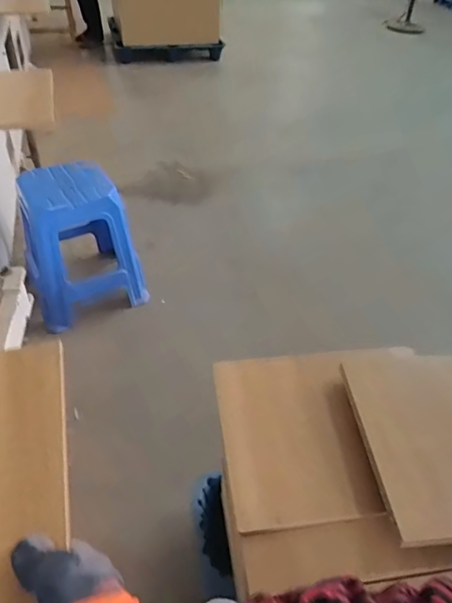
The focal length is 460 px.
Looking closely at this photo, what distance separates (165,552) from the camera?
1389mm

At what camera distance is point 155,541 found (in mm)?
1398

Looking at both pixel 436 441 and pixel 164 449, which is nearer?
pixel 436 441

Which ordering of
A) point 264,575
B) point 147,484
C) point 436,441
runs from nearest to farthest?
point 264,575 → point 436,441 → point 147,484

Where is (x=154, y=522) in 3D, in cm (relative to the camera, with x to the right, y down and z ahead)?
(-22.0, 68.1, 142.1)

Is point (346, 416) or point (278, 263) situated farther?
point (278, 263)

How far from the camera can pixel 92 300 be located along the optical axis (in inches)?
64.32

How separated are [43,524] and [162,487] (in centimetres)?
119.8

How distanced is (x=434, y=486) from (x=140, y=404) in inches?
39.66

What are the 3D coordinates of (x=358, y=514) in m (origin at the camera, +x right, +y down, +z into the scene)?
(0.201, 0.324, 0.703)

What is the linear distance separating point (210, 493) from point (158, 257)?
145.1 cm

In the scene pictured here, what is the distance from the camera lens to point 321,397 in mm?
857

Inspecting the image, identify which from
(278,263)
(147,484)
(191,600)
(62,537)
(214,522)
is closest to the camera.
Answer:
(62,537)

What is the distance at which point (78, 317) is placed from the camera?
1.625 meters

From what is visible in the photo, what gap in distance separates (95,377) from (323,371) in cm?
91.7

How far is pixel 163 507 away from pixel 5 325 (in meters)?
0.797

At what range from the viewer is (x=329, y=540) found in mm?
696

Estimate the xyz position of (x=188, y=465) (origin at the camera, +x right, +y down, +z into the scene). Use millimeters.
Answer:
(-121, 524, 1477)

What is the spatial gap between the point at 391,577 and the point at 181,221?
5.725ft

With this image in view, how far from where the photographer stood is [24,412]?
420 millimetres

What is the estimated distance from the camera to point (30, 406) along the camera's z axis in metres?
0.424

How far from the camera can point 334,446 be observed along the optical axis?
31.19 inches

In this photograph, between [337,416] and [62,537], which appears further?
[337,416]
